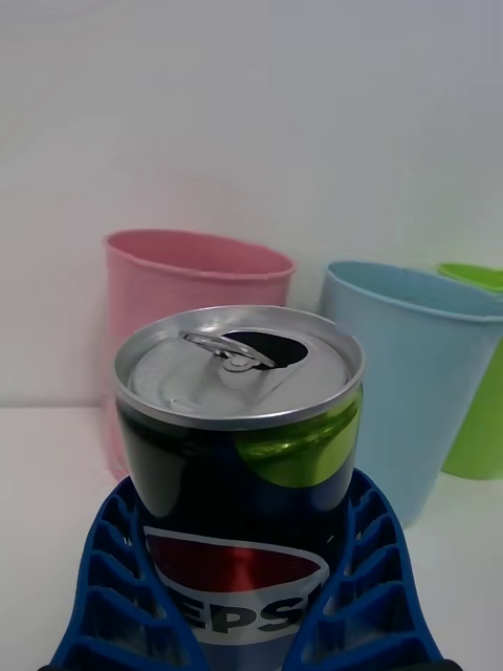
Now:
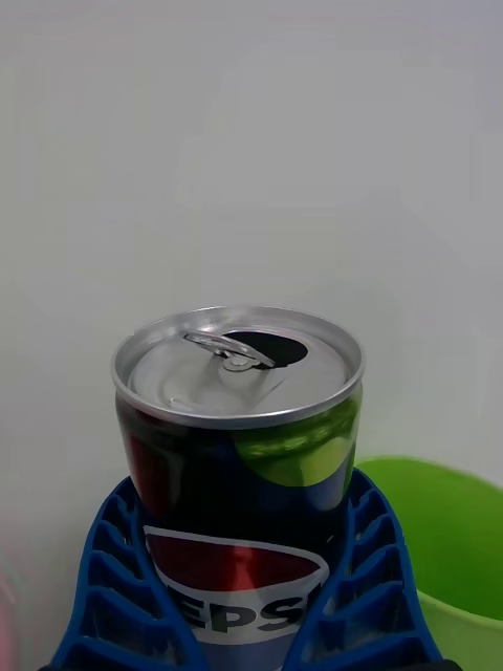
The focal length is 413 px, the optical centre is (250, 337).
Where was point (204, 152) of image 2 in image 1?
[397, 24]
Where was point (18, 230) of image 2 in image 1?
[297, 63]
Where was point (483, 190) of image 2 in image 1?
out of view
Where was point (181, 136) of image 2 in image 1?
[386, 13]
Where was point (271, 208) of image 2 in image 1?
[429, 64]
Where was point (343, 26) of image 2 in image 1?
out of view
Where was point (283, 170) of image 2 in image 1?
[441, 38]
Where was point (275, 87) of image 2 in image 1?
out of view
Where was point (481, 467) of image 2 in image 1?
out of view
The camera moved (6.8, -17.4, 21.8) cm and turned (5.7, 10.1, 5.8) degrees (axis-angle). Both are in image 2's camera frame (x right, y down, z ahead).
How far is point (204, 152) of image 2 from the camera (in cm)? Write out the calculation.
Same point in image 1: (397, 24)
Lens distortion: small
Without the rotation = (397, 24) rotated by (-5.7, -10.1, -5.8) degrees = (286, 86)
Parallax in x = 286 - 204 = 82 px
Pixels from centre = 286 - 250 = 36 px
Depth = (focal length × move right - pixels from centre × move ahead) / parallax = (413 × 6.8 - 36 × 21.8) / 82 = (2808.4 - 784.8) / 82 = 2023.6 / 82 = 24.7 cm
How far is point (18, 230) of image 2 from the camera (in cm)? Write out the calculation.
Same point in image 1: (297, 63)
Lens distortion: small
Without the rotation = (297, 63) rotated by (-5.7, -10.1, -5.8) degrees = (199, 119)
Parallax in x = 199 - 18 = 181 px
Pixels from centre = 199 - 250 = -51 px
Depth = (focal length × move right - pixels from centre × move ahead) / parallax = (413 × 6.8 - (-51) × 21.8) / 181 = (2808.4 - (-1111.8)) / 181 = 3920.2 / 181 = 21.7 cm
